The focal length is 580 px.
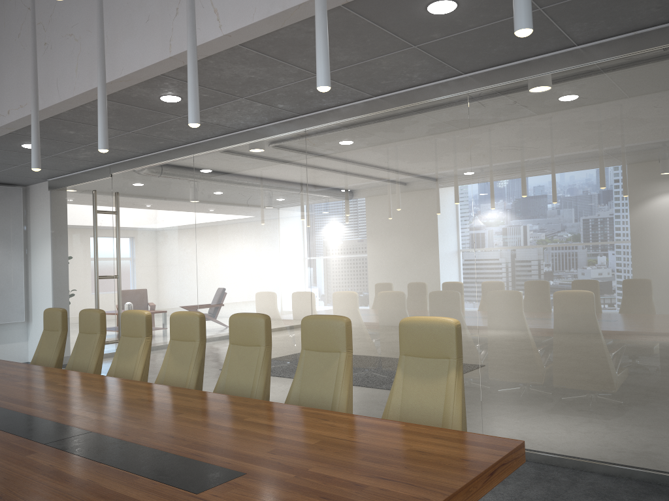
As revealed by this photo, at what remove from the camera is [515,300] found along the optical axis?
5129 mm

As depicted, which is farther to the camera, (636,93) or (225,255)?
(225,255)

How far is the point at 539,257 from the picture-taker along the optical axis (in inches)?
197

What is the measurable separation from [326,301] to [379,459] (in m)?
3.92

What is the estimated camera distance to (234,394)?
15.1 feet

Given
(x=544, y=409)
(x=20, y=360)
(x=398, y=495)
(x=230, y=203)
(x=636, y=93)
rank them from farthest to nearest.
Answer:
1. (x=20, y=360)
2. (x=230, y=203)
3. (x=544, y=409)
4. (x=636, y=93)
5. (x=398, y=495)

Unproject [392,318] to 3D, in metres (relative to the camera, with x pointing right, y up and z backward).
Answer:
(0.60, -0.69, -5.91)

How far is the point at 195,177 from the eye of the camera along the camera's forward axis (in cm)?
783

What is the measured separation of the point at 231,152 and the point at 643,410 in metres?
5.33

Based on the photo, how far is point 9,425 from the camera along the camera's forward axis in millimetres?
3391

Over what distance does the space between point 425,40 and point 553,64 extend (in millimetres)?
1203

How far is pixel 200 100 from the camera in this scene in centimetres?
591

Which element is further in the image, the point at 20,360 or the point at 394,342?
the point at 20,360

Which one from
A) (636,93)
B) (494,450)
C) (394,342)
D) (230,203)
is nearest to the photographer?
(494,450)

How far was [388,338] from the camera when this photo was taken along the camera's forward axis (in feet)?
19.5

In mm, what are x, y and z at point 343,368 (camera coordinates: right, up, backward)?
(66, -822, -4038)

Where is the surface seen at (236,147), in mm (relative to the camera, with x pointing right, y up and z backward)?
(-1236, 1303, -7334)

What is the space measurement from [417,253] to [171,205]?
3.99 m

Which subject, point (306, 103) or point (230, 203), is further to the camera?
point (230, 203)

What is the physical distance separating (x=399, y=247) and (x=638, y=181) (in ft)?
7.33

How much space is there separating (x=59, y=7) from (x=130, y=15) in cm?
129

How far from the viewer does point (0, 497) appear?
7.43ft

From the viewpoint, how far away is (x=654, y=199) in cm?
446
